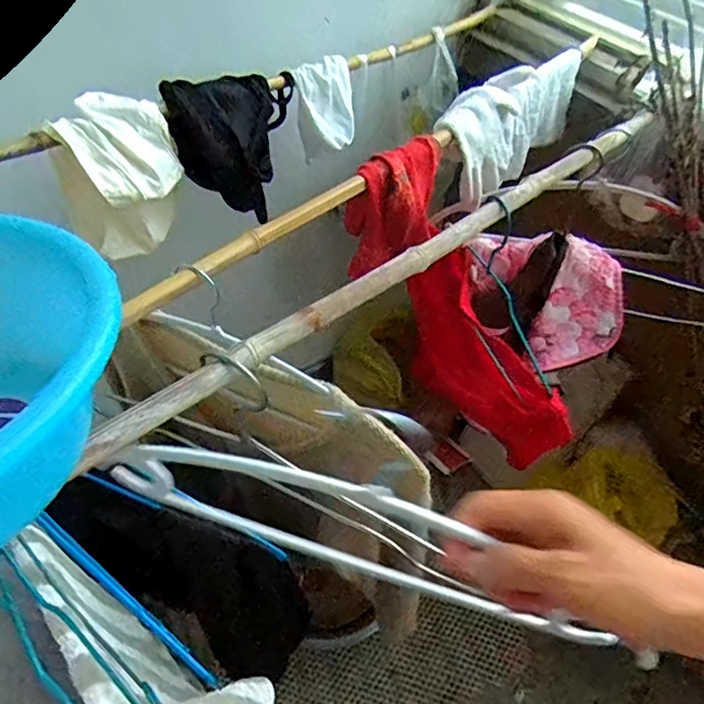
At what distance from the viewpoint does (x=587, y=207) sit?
0.838 meters

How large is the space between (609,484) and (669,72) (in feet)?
2.318

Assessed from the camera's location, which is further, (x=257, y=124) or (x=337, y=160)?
(x=337, y=160)

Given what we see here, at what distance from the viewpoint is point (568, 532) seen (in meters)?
0.282

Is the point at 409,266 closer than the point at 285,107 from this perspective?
Yes

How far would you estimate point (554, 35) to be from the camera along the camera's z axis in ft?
3.018

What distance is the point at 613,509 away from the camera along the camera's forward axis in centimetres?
102.9

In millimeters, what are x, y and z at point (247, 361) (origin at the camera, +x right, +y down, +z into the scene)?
(-74, 7, 383)

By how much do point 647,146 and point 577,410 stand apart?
0.542 metres

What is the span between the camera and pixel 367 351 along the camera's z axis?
52.08 inches

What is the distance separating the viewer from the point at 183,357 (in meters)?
0.602

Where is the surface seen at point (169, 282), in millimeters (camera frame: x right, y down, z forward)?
(-154, -59, 457)

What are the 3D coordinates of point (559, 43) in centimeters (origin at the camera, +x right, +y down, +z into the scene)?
(34.7, -51.8, 90.9)

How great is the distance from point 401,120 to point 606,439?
0.716 m

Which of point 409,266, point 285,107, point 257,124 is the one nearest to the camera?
point 409,266

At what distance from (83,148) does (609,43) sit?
80.4 centimetres

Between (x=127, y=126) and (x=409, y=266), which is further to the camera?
(x=127, y=126)

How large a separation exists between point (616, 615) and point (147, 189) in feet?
2.009

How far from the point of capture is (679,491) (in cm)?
97.8

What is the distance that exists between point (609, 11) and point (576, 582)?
1.134 m

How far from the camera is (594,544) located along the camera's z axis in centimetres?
27.3

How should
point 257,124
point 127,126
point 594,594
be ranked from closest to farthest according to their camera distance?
point 594,594, point 127,126, point 257,124

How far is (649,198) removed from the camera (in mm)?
709
